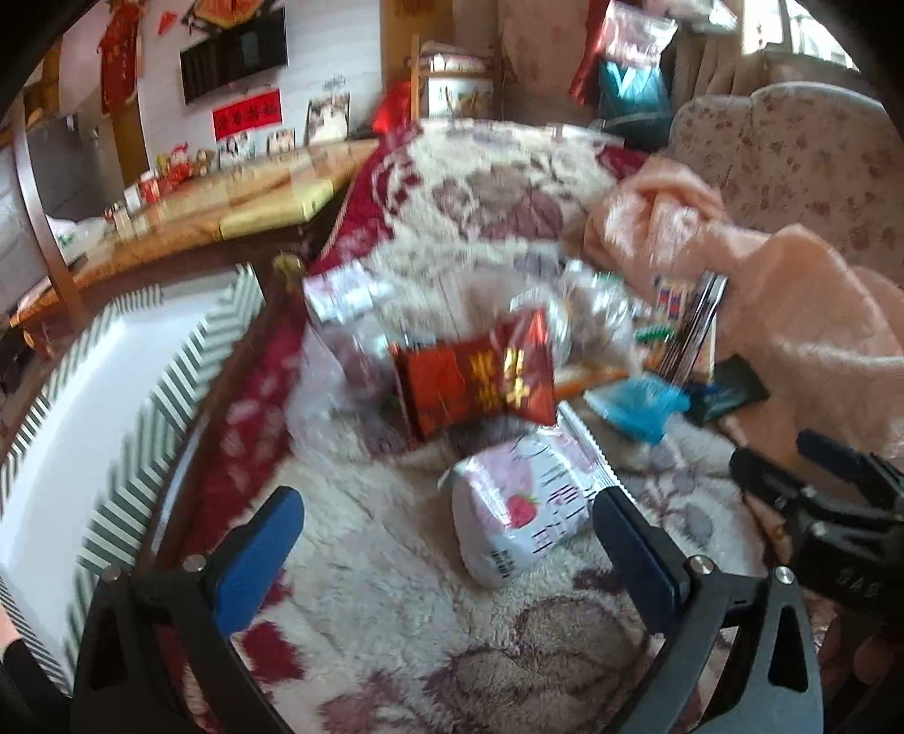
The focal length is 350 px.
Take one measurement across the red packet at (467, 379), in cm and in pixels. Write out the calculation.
Real span ≈ 7.1 cm
Opposite edges: (399, 390), (552, 366)
Apparent span = √((552 − 399)² + (390 − 366)²) = 155 px
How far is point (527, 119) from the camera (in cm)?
99.6
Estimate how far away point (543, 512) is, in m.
0.136
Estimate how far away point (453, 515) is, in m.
0.149
